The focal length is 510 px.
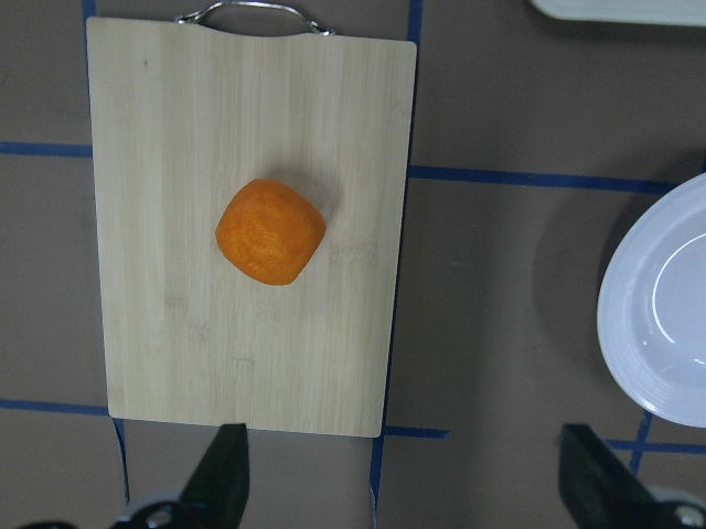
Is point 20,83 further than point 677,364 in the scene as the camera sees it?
No

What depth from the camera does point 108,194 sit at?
14.55 inches

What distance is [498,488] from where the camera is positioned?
46.3cm

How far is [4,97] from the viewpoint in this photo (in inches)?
14.03

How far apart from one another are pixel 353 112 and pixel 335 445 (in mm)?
283

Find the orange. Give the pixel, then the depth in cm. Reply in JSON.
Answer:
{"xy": [269, 230], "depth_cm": 31.3}

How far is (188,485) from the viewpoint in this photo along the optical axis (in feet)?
0.383

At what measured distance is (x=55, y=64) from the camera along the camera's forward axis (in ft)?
1.143

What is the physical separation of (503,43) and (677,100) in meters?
0.129

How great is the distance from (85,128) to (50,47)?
5.6 centimetres

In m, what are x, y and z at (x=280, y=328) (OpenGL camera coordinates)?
(-0.061, -0.051, -0.401)

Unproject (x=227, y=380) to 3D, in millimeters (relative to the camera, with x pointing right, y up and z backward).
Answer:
(-106, -96, -418)

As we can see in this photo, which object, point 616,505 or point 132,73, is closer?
point 616,505

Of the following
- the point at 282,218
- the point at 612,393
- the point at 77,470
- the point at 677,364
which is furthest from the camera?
the point at 77,470

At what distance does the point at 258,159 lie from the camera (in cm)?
35.8

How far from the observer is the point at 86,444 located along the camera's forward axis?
454mm

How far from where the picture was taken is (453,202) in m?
0.375

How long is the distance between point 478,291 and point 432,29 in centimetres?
19.2
